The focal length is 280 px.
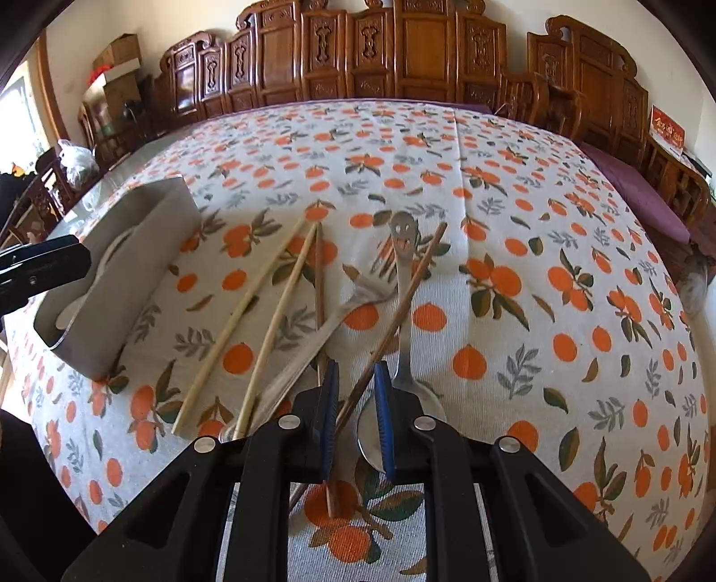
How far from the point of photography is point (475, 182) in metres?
0.259

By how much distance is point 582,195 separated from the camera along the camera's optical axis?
0.830ft

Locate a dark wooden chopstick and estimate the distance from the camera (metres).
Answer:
(389, 329), 0.155 metres

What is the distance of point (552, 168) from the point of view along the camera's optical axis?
0.975ft

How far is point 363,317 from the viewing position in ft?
0.547

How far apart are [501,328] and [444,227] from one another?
9.7 cm

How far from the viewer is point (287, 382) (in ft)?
0.472

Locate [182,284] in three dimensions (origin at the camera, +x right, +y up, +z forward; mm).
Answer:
(-146, 15, 198)

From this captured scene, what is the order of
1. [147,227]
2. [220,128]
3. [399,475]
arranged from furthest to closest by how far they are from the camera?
[220,128] → [147,227] → [399,475]

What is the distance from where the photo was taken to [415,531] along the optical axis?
0.093 metres

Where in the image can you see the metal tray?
(117, 278)

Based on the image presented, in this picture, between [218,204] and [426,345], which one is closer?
[426,345]

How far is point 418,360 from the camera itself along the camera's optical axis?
0.148 metres

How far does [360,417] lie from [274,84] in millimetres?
1510

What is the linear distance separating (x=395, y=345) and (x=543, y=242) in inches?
6.66

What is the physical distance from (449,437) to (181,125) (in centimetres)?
205.8

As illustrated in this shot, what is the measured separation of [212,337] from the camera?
16.5cm

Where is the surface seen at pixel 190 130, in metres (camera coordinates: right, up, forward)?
(-0.501, 0.516, 0.598)

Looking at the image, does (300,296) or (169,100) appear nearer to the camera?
(300,296)
